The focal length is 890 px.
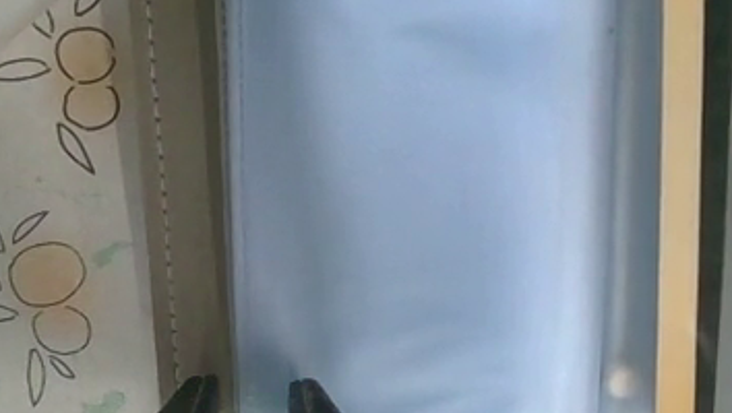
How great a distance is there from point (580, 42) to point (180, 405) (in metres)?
0.086

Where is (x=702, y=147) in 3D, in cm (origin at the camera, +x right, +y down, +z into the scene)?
(5.2, -0.9, 14.8)

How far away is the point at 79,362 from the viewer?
5.79 inches

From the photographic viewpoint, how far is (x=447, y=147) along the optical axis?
0.150 m

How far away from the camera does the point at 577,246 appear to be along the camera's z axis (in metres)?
0.155

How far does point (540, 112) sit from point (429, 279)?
0.033 meters

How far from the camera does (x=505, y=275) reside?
0.154 meters

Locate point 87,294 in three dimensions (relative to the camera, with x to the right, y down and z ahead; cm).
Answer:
(-4.7, 1.5, 14.6)

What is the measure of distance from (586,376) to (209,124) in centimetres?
7.9

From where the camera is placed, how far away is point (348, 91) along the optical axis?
0.479 feet

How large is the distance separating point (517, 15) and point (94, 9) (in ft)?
0.222

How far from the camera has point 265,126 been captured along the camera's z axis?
5.70 inches

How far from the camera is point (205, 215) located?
146 millimetres

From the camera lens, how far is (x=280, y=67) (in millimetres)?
144

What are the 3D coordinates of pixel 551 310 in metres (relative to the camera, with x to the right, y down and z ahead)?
(0.031, 0.018, 0.156)

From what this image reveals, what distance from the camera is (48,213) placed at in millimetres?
143

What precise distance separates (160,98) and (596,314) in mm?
83
